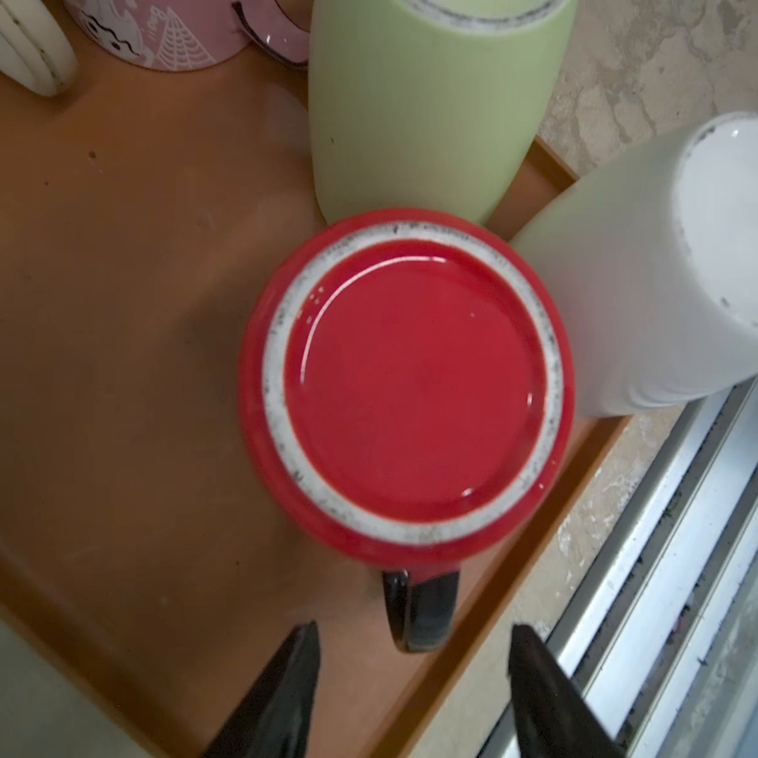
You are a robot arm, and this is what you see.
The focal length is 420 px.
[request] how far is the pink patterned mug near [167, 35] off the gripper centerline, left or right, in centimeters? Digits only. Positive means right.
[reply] -9.5
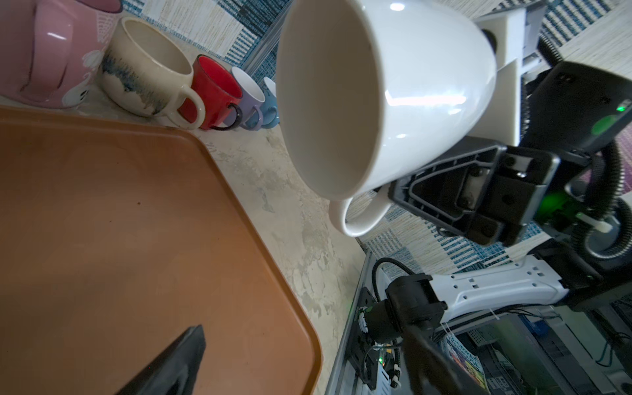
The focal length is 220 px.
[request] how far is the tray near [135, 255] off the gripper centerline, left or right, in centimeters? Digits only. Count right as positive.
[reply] -15.7
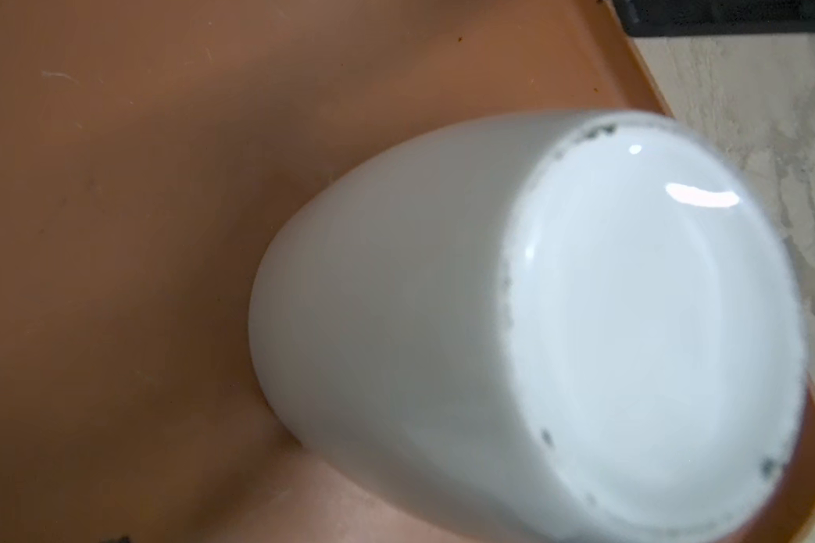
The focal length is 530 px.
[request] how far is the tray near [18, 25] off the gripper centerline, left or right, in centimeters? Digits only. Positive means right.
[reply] -8.7
